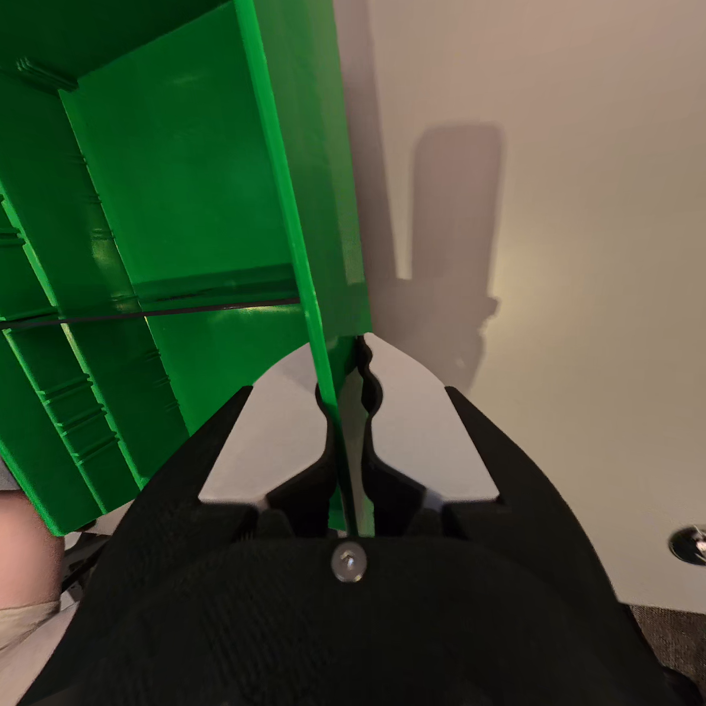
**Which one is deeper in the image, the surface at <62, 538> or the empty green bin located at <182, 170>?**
the surface at <62, 538>

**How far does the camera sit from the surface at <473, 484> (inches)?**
2.6in

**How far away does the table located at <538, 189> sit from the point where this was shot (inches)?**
6.6in

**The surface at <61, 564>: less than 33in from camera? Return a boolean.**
true

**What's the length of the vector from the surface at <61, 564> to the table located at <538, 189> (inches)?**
30.4in

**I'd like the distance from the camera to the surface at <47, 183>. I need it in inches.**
6.9in

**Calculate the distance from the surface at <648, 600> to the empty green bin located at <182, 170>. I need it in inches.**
17.4in

